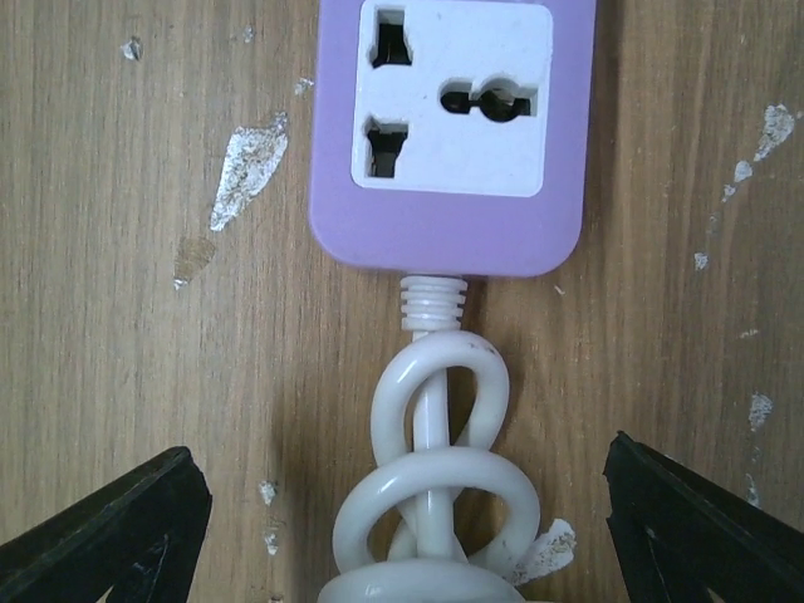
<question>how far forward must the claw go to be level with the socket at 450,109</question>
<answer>2.4 centimeters</answer>
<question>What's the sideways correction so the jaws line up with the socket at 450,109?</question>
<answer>right 0.8 centimeters</answer>
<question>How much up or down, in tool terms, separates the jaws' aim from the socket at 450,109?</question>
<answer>up 6.4 centimeters</answer>
